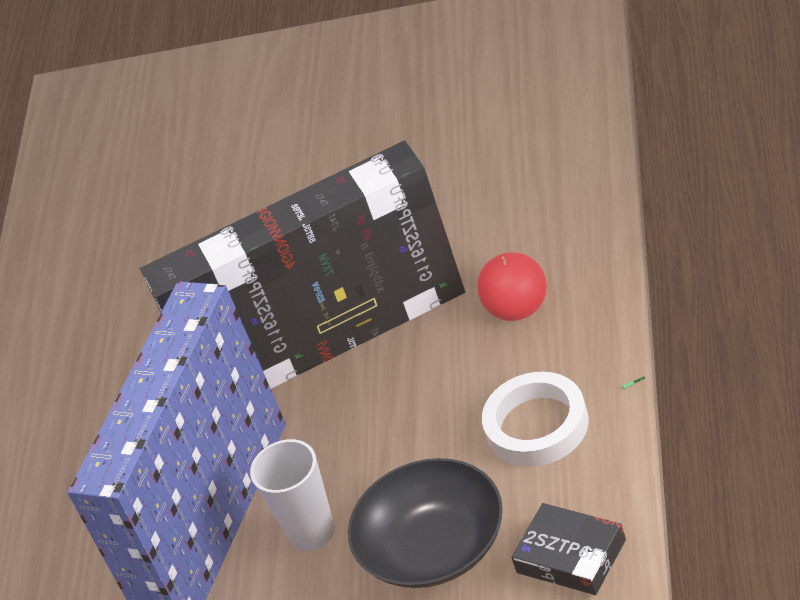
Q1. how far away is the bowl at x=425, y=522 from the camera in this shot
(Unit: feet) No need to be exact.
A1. 7

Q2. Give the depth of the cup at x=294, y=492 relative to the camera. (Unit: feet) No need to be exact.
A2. 7

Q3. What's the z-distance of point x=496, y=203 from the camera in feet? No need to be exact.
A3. 8

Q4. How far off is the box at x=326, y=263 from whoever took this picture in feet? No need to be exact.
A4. 8

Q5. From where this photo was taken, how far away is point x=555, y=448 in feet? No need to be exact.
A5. 7

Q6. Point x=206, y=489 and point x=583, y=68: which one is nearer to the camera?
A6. point x=206, y=489

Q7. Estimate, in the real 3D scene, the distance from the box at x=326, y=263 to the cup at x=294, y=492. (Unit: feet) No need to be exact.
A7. 1

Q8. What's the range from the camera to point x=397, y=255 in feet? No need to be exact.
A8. 8

